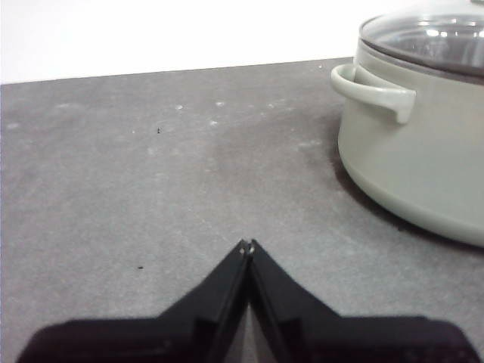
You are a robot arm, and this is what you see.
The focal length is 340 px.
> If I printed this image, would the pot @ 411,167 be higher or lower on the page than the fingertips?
higher
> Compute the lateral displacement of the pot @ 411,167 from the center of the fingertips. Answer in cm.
12.1 cm to the right
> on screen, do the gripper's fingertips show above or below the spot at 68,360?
above
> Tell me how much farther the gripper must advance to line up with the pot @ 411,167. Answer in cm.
12.6 cm
